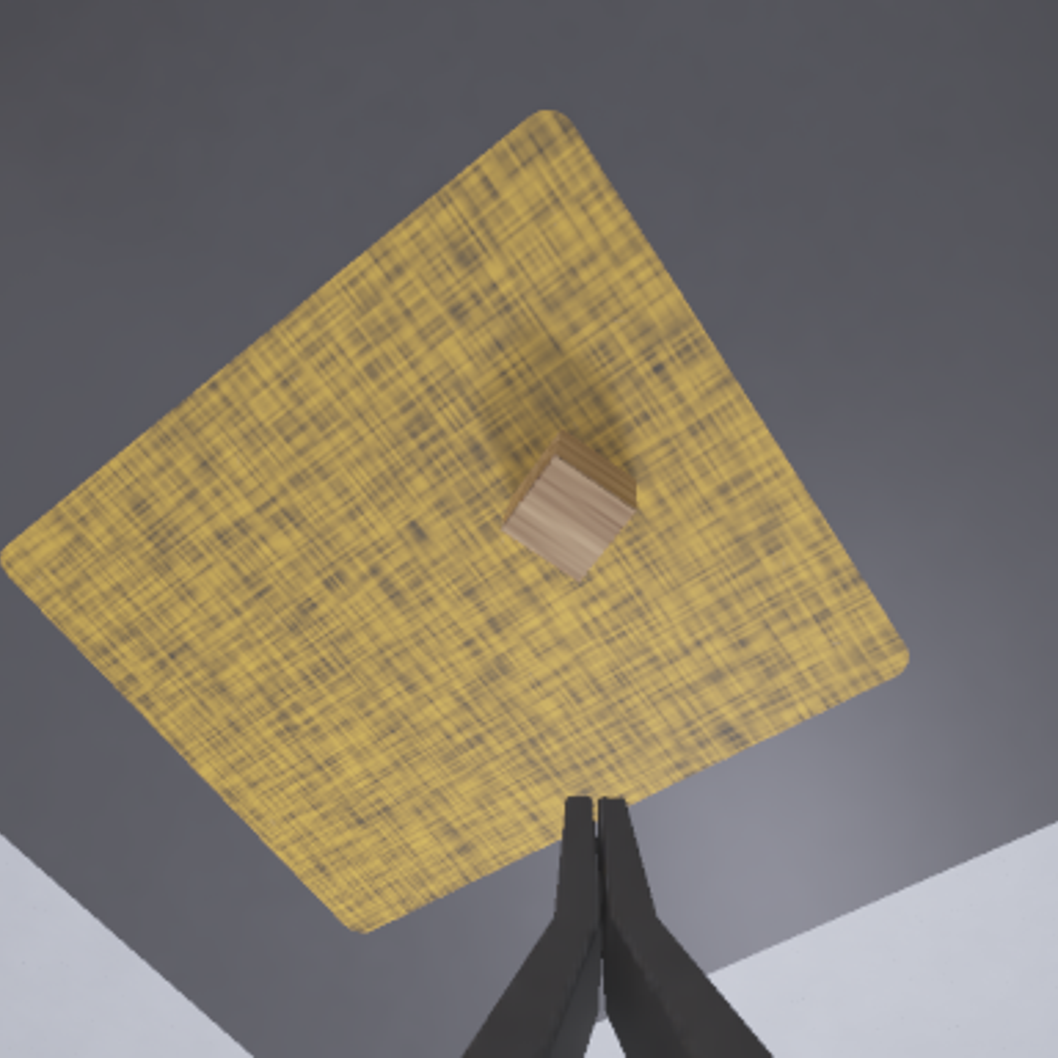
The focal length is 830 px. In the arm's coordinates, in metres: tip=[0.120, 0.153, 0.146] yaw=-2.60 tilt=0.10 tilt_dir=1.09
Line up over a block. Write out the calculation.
Block: at (571, 505)
Spot straight below the gripper: (609, 495)
Offset right in the picture ≈ -0.013 m
Offset up in the picture ≈ -0.004 m
Picture right, in the arm's axes = (cos(yaw), sin(yaw)) = (cos(-2.60), sin(-2.60)) = (-0.857, -0.516)
Picture up, in the arm's axes = (-sin(yaw), cos(yaw)) = (0.516, -0.857)
Move = offset right × picture right + offset up × picture up = -0.013 × (-0.857, -0.516) + (-0.004) × (0.516, -0.857) = (0.009, 0.010) m
New position = tip + move = (0.120, 0.153) + (0.009, 0.010) = (0.129, 0.163) m
Distance to move = √(0.009² + 0.010²) = 0.013 m
Already lined up (within 0.02 m)? 0.013 < 0.02, so yes
